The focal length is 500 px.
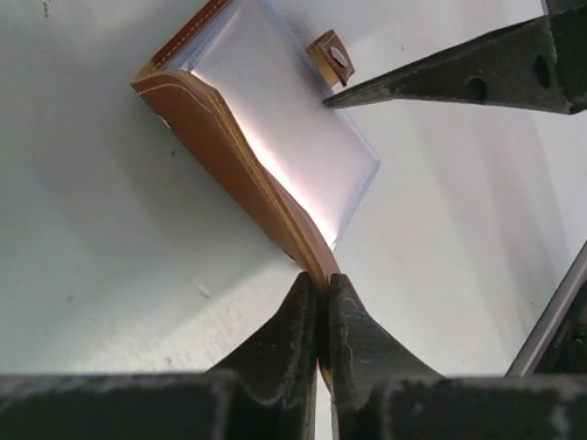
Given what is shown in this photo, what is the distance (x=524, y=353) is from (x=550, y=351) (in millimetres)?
28

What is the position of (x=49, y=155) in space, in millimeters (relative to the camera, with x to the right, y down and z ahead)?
(-75, -20, 161)

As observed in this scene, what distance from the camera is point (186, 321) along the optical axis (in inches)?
7.35

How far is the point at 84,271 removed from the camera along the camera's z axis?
0.166 m

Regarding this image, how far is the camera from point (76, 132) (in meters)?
0.166

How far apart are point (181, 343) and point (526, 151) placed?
0.971 ft

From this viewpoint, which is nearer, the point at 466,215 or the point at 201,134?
the point at 201,134

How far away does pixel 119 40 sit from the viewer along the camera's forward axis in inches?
6.94

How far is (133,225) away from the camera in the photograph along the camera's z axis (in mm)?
176

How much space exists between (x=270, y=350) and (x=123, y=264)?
0.102 meters

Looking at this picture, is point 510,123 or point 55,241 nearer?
point 55,241

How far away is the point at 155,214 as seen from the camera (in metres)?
0.181

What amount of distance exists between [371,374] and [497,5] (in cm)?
35.0

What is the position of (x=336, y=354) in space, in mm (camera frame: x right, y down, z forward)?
(8, 23, 85)

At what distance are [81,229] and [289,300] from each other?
8.4 centimetres

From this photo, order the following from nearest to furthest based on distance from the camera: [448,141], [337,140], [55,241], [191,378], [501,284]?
[191,378] → [55,241] → [337,140] → [448,141] → [501,284]

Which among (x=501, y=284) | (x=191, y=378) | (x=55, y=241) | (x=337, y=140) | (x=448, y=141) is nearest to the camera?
(x=191, y=378)

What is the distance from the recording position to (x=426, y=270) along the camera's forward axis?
280mm

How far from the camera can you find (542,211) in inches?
14.80

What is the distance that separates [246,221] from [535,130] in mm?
275

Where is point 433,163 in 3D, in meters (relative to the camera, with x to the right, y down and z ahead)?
(0.082, -0.033, 0.289)

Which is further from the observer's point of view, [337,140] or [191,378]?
[337,140]

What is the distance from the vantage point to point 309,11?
23.3 cm
